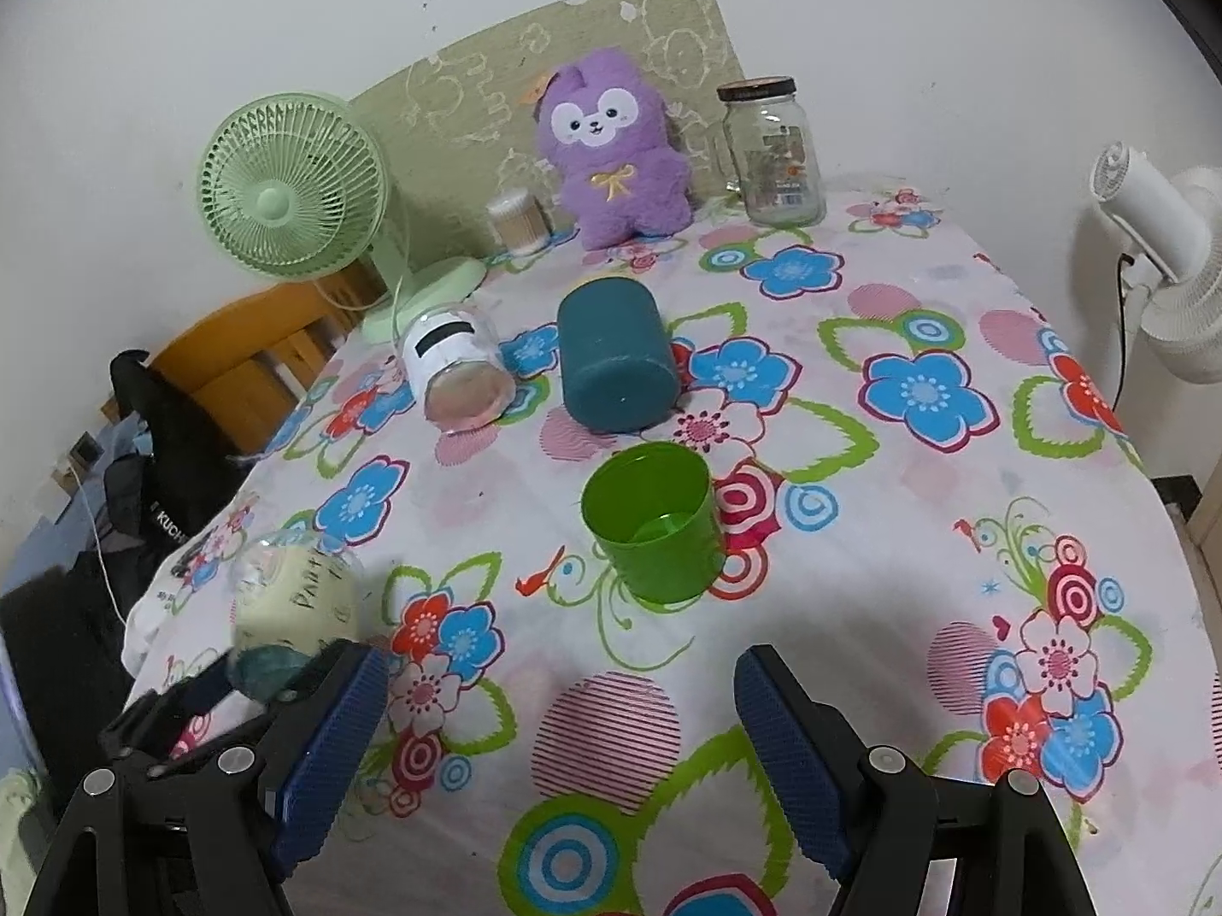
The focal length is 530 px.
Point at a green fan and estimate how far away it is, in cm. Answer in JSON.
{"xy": [296, 187], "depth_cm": 38.1}
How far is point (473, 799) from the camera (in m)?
0.19
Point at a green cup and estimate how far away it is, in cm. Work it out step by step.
Position in the image: (647, 503)
Edges: (636, 446), (668, 603)
Apparent size = √((668 − 636)² + (603 − 446)²) = 160 px
Physical size ≈ 6.6 cm
Distance from the camera = focal length × physical size ÷ apparent size = 530 × 6.6 ÷ 160 = 21.9 cm
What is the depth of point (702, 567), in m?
0.20
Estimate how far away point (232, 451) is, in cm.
99.6
